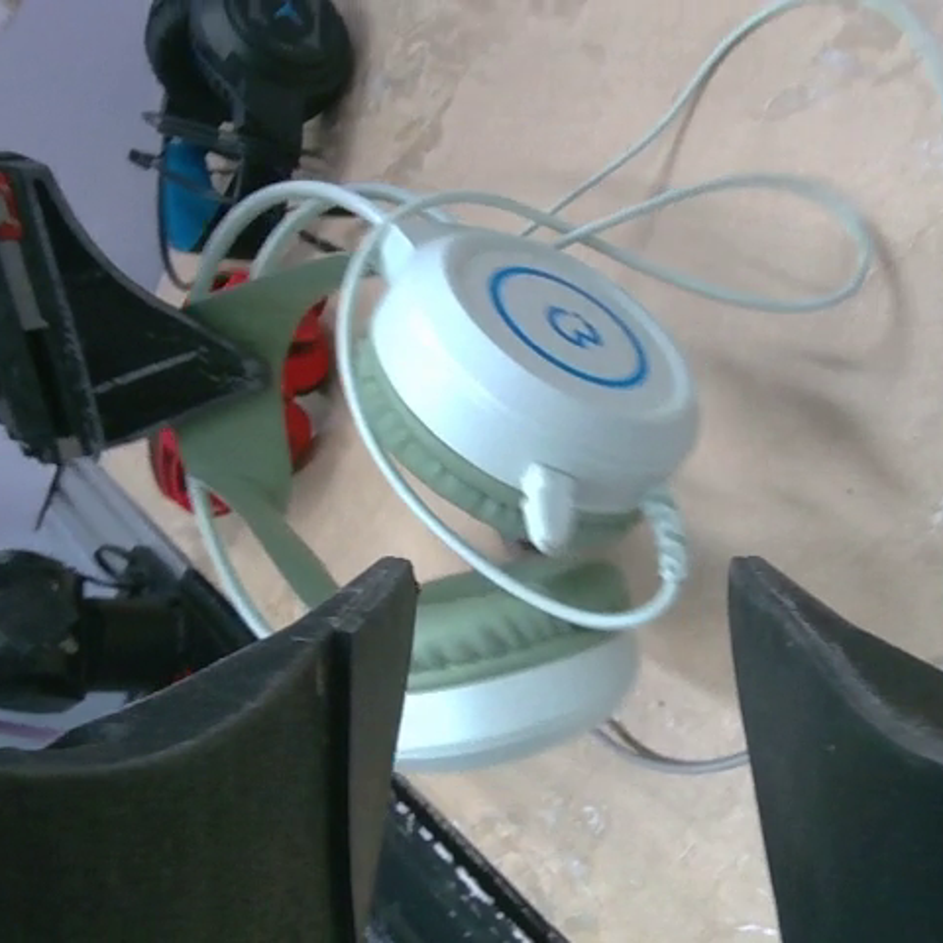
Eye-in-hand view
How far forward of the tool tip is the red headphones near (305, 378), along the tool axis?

approx. 29.0 cm

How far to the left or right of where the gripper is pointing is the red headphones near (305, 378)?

16.4 cm left

